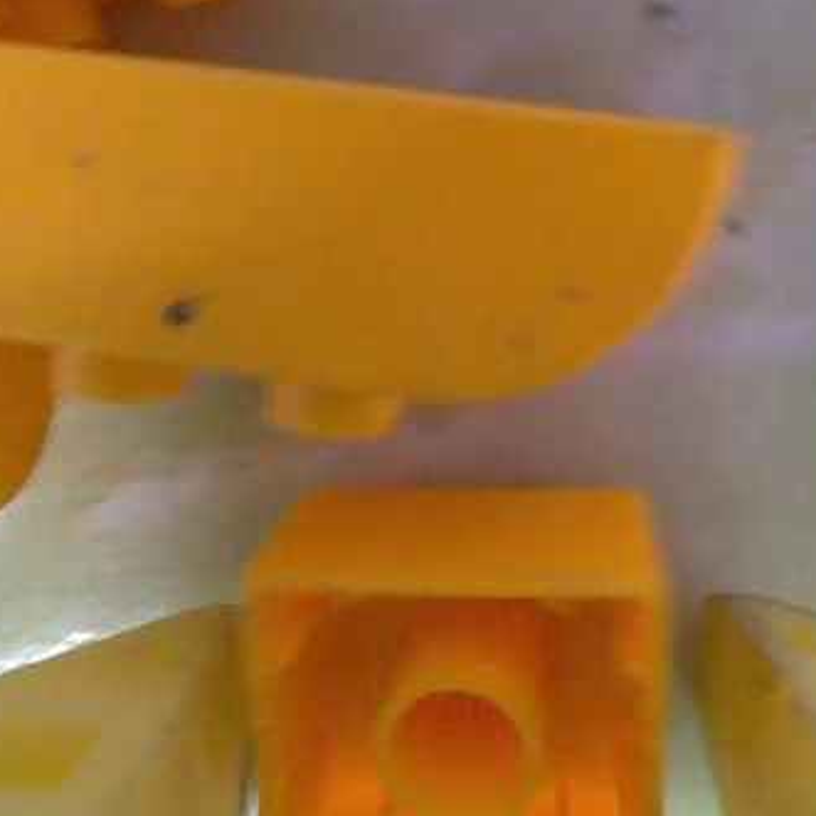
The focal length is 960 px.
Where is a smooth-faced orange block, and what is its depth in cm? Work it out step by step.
Pixel: (459, 649)
Opposite edges: (250, 673), (666, 673)
Size in the image = 666 - 250 = 416 px
Physical size ≈ 3.4 cm
Distance from the camera = focal length · physical size / size in the image = 960 · 3.4 / 416 = 7.8 cm
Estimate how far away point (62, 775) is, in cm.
7.0
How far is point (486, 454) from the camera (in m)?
0.093
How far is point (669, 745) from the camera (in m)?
0.096
